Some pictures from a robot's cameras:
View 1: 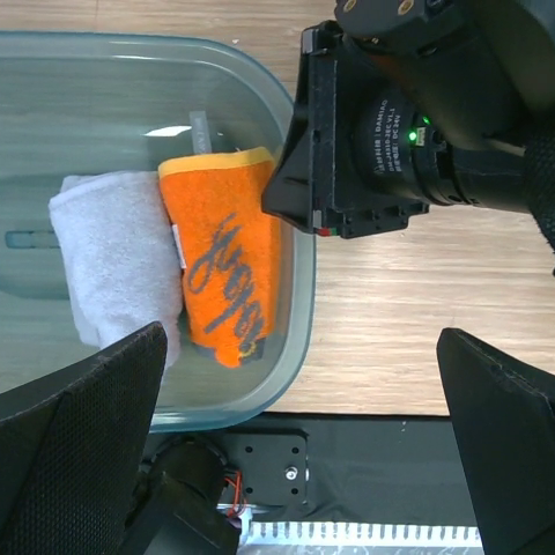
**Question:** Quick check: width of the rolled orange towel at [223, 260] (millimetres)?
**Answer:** 66 mm

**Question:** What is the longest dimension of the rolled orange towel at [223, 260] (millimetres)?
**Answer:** 144 mm

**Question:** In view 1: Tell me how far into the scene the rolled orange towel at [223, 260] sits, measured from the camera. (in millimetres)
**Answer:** 305 mm

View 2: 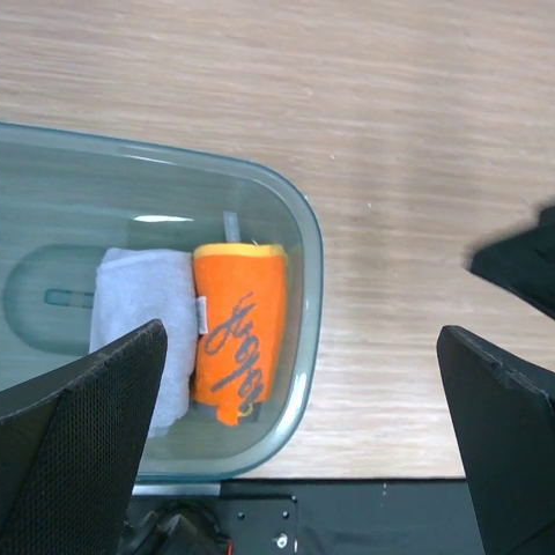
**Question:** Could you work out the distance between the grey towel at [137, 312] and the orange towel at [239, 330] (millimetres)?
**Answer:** 80 mm

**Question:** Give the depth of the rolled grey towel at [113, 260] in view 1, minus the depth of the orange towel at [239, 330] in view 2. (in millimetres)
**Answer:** -67 mm

